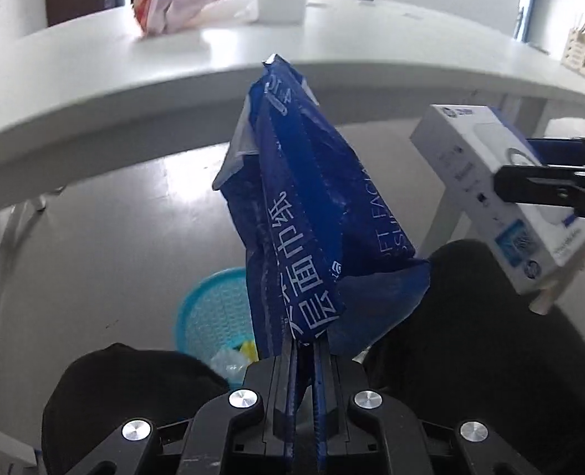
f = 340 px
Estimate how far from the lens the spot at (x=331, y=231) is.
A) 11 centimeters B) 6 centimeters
A
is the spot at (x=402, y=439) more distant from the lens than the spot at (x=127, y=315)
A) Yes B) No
B
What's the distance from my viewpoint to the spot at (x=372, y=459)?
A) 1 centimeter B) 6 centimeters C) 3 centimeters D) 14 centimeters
B
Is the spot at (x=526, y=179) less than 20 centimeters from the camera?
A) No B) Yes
B
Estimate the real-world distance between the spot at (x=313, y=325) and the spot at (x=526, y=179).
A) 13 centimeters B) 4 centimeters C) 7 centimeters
A
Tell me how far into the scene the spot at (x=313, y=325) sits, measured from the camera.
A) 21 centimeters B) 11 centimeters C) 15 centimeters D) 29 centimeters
B
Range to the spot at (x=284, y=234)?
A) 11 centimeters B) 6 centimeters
A
